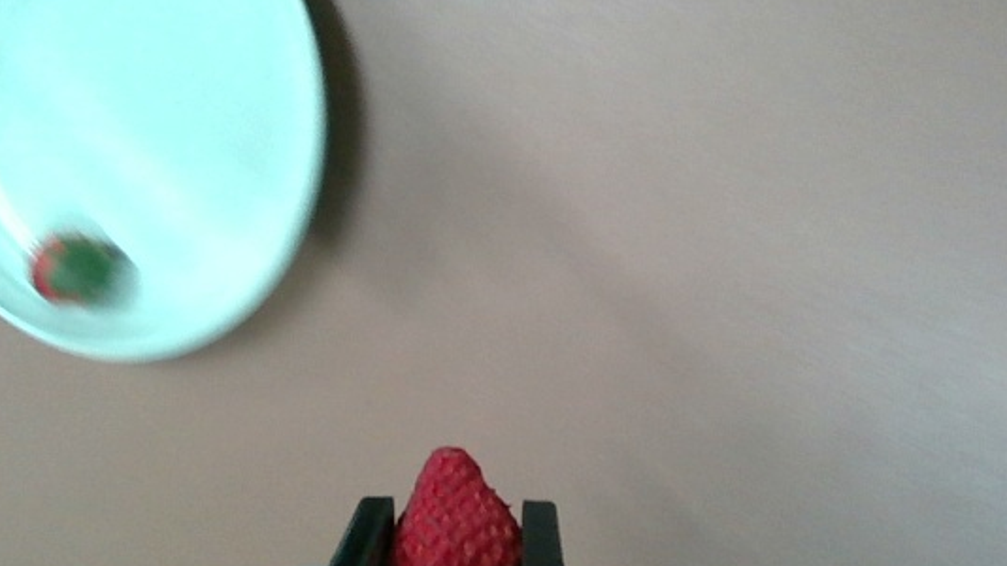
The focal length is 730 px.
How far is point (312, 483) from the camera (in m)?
0.311
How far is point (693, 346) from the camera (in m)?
0.265
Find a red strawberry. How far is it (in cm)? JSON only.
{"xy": [455, 553], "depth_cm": 13.5}
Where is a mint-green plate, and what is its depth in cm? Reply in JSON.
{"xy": [108, 76], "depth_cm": 29.6}
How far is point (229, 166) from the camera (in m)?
0.290
